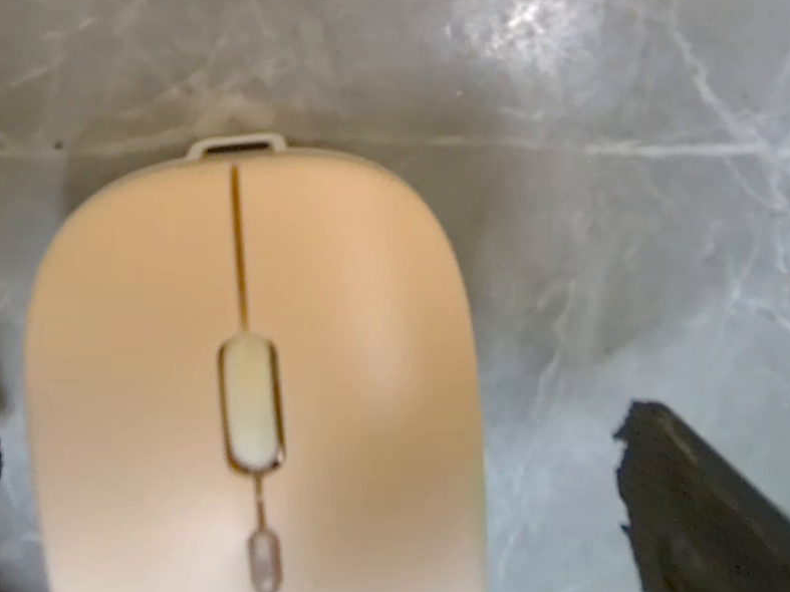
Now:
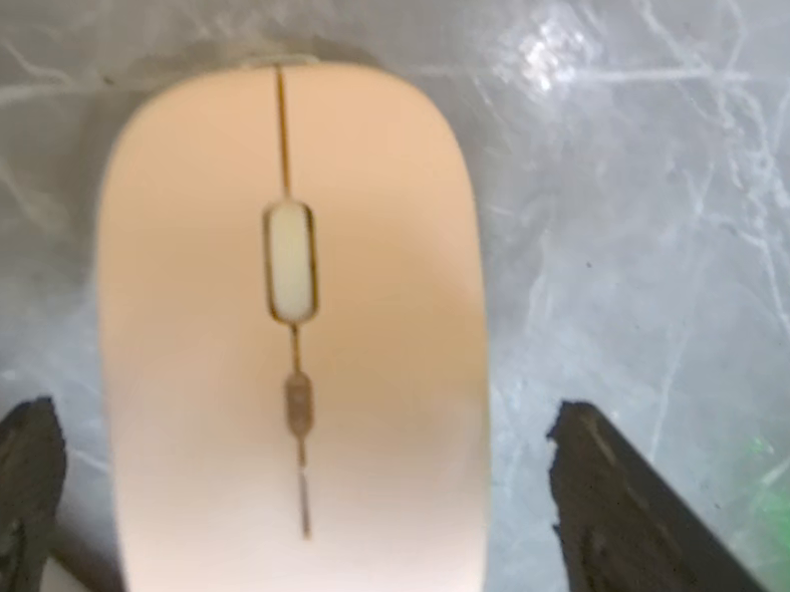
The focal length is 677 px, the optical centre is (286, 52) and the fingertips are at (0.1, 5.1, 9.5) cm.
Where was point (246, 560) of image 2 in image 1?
out of view
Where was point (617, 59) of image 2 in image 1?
[661, 132]
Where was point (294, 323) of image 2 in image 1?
[256, 472]
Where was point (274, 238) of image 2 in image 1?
[231, 376]
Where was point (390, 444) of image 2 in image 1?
out of view
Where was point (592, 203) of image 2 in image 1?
[617, 286]
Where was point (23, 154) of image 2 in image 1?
out of view
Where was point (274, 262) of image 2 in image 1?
[231, 404]
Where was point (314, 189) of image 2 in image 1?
[276, 321]
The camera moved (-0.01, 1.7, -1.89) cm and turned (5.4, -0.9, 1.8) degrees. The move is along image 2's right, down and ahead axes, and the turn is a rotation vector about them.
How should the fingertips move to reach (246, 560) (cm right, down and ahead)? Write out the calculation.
Same point in image 1: out of view, so can't triangulate
Estimated depth ≈ 9.4 cm
Right of the camera ≈ -0.6 cm
Down from the camera ≈ 6.6 cm
From the fingertips = (right, down, depth) - fingertips = (-0.6, 6.6, 9.4) - (0.1, 5.1, 9.5) = (-0.7, 1.5, -0.1) cm
Between the fingers? maybe
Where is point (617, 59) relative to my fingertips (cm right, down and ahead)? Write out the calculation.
Same point in image 1: (661, 132)
Lens distortion: small
Without the rotation = (661, 132) rotated by (-5.4, 0.9, -1.8) degrees = (684, 186)
Disparity in y = 186 - 59 = 127 px
Pixels from centre = 186 - 52 = 134 px
Depth = (focal length * move down - pixels from centre * move ahead) / disparity = (677 * 1.7 - 134 * (-1.89)) / 127 = (1150.9 - (-253.26)) / 127 = 1404.16 / 127 = 11.1 cm
Right of the camera = (x - centre x) * depth / focal length = (617 - 286) * 11.1 / 677 = 5.4 cm
Down from the camera = (y - centre y) * depth / focal length = (59 - 52) * 11.1 / 677 = 0.1 cm
From the fingertips = (right, down, depth) - fingertips = (5.4, 0.1, 11.1) - (0.1, 5.1, 9.5) = (5.3, -5.0, 1.6) cm
Between the fingers? no
